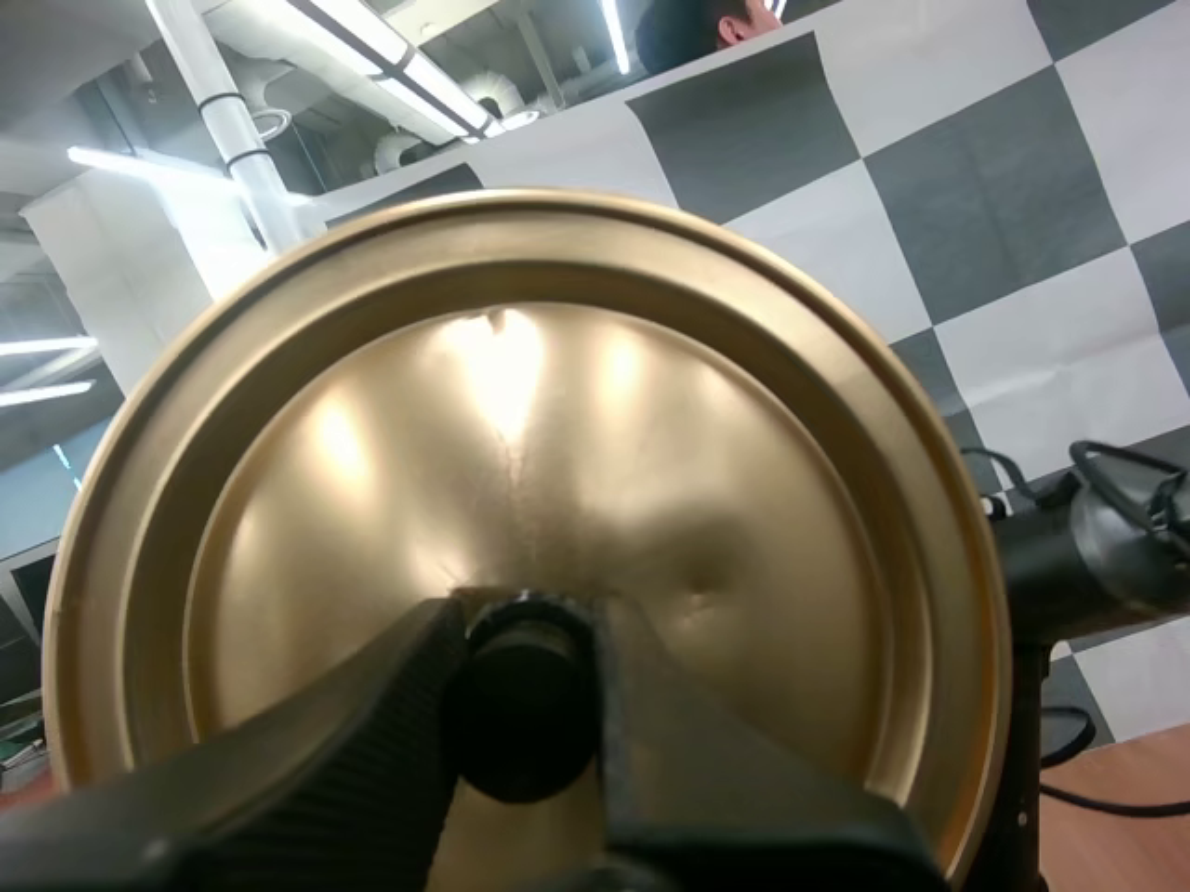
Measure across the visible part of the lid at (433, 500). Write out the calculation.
Real size ≈ 17.7 cm
Opposite edges: (92, 466), (993, 557)
Apparent size = √((993 - 92)² + (557 - 466)²) = 906 px
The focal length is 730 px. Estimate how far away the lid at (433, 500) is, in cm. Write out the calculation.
Distance from the camera = focal length × real size / apparent size = 730 × 17.7 / 906 = 14.3 cm
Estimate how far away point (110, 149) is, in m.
3.27
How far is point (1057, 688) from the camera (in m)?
0.63
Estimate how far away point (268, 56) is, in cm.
314.9
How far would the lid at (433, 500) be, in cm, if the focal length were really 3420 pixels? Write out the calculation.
Distance from the camera = focal length × real size / apparent size = 3420 × 17.7 / 906 = 66.8 cm
